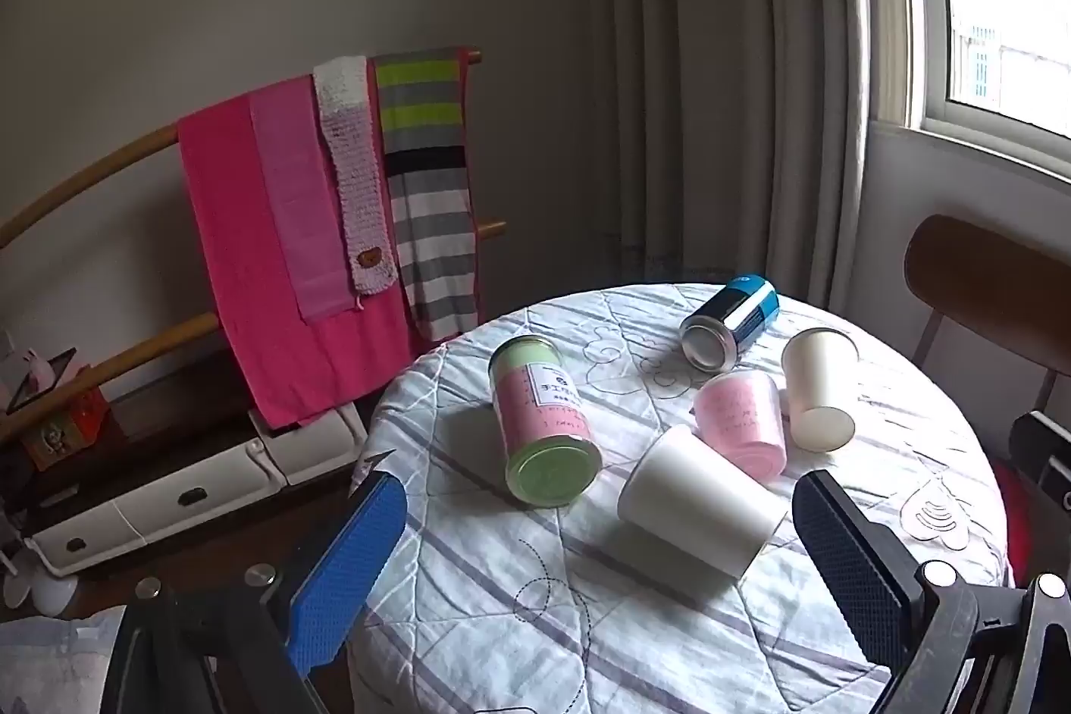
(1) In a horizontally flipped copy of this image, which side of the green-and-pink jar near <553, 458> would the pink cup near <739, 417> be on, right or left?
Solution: Left
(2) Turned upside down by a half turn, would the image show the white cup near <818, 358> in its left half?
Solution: Yes
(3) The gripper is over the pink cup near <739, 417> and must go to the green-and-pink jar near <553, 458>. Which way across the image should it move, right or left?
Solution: Left
